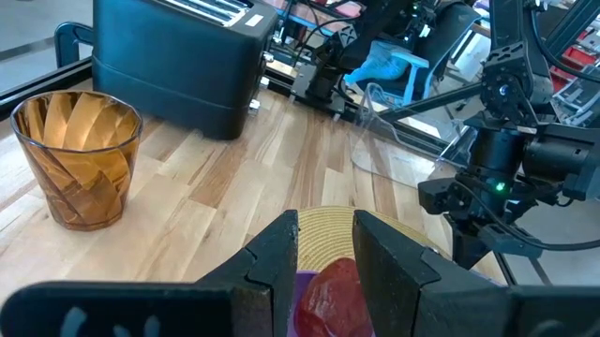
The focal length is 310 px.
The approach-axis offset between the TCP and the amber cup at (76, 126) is 19.2cm.
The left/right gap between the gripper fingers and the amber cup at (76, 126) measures 23.0cm to the left.
